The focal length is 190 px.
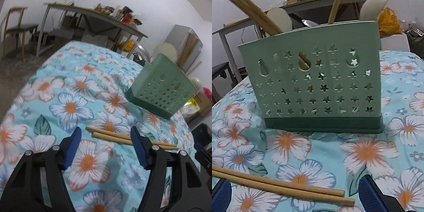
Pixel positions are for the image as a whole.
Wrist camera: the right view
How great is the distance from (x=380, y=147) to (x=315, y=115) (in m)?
0.098

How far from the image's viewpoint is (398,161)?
0.608 feet

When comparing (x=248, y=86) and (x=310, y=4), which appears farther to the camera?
(x=310, y=4)

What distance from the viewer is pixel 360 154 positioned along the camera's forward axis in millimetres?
205

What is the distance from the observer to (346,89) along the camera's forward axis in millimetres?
227

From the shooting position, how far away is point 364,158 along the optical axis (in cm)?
19.9

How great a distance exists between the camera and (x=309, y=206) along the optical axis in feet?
0.513

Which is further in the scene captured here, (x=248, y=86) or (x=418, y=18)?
(x=418, y=18)

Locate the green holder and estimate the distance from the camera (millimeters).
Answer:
[314, 89], 239 millimeters

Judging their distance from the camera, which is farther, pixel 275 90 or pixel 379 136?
pixel 275 90

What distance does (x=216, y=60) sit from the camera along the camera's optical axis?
70.76 inches

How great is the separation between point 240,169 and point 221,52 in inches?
81.24

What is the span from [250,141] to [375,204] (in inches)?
8.72

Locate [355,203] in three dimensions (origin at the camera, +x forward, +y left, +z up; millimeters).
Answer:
(153, -38, -88)

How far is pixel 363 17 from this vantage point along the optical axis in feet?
0.623

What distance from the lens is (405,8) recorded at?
1818 millimetres

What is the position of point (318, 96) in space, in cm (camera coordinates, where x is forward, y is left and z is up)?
(24.1, 0.0, 1.3)

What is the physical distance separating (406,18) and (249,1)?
2.260 m
